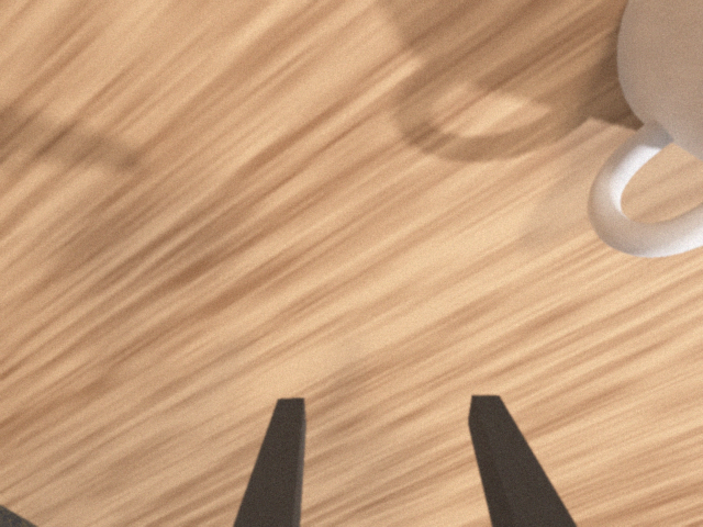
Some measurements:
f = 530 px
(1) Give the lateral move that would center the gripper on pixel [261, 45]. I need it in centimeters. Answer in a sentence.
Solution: The left/right gap between the gripper fingers and pixel [261, 45] measures 4 cm left.
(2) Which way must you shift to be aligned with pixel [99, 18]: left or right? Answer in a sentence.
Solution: With respect to the fingers, pixel [99, 18] is located on the left.
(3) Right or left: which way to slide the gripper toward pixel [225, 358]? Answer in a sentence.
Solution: The lateral correction needed for pixel [225, 358] is to the left.
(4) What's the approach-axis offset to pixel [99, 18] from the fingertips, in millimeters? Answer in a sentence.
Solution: Moving straight along its axis, the tool tip reaches the level of pixel [99, 18] after 107 mm.
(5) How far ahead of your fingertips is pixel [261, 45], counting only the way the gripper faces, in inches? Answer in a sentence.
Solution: The along-axis distance from the fingertips to pixel [261, 45] works out to 4 in.
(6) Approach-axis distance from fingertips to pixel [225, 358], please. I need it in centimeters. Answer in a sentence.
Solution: Ignoring sideways offset, pixel [225, 358] is ahead of the fingertips along the tool axis by 11 cm.
